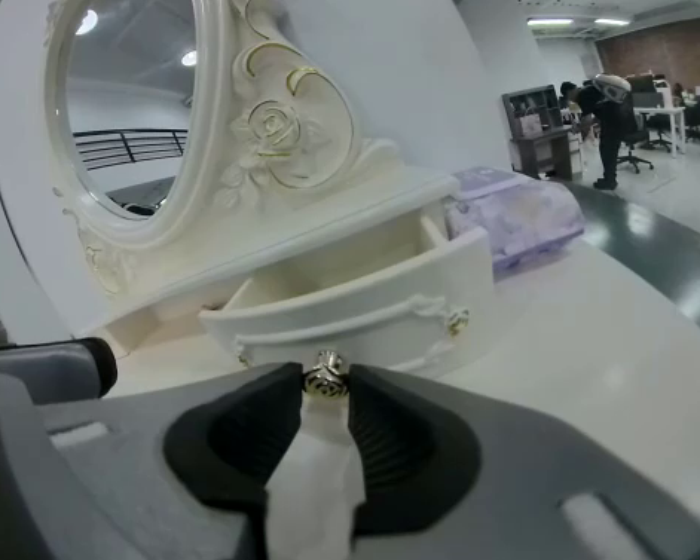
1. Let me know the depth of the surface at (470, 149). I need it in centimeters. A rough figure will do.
Approx. 25 centimeters.
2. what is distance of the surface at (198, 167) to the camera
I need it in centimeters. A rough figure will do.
Approx. 23 centimeters.
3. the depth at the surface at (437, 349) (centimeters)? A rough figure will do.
Approx. 13 centimeters.
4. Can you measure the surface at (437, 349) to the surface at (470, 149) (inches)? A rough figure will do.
Approx. 10 inches.
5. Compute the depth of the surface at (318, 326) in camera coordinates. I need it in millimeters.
Approx. 115 millimeters.
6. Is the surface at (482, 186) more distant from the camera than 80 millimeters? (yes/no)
Yes.
